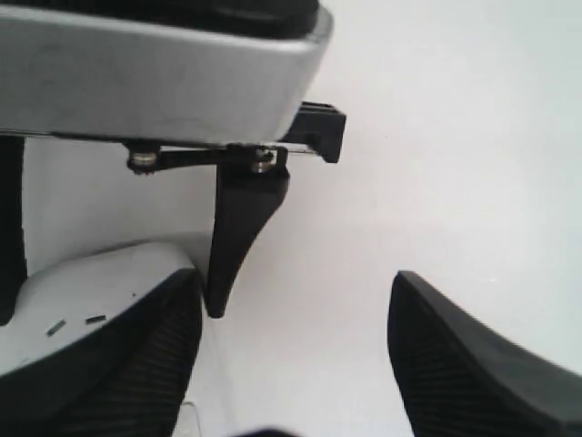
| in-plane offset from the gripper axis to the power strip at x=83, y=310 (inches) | left: 3.1 / down: 1.1 |
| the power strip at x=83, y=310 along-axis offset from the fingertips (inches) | 1.8 |
